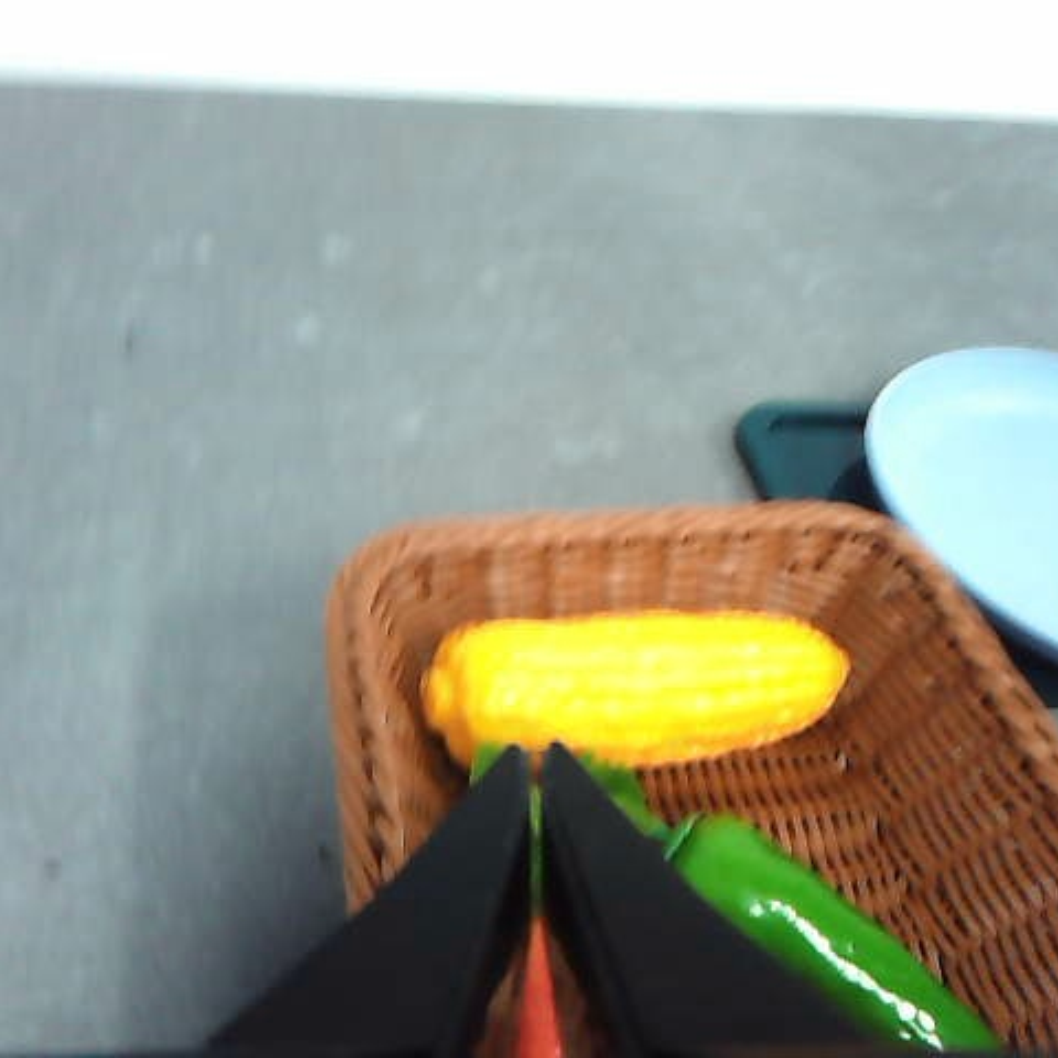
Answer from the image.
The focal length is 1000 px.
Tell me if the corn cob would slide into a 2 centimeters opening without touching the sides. no
